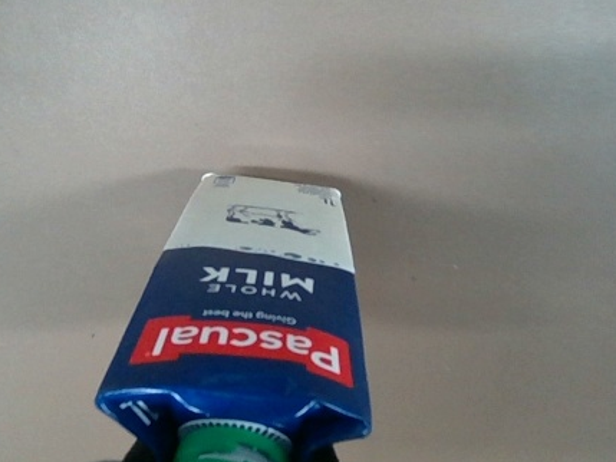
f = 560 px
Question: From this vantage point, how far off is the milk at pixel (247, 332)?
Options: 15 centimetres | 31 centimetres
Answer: 15 centimetres

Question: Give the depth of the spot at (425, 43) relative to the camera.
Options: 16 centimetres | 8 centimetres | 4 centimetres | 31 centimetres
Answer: 31 centimetres

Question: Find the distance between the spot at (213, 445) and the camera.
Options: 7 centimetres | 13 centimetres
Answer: 13 centimetres

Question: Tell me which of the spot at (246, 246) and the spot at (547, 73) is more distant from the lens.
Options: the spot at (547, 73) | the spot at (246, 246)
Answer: the spot at (547, 73)

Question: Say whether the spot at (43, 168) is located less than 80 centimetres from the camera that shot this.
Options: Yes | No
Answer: Yes

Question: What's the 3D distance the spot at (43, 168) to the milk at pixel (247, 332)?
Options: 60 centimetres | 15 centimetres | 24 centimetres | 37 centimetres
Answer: 24 centimetres

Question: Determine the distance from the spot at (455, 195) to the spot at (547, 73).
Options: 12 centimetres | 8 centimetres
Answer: 8 centimetres

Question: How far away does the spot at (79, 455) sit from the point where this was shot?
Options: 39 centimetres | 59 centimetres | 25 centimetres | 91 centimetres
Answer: 39 centimetres

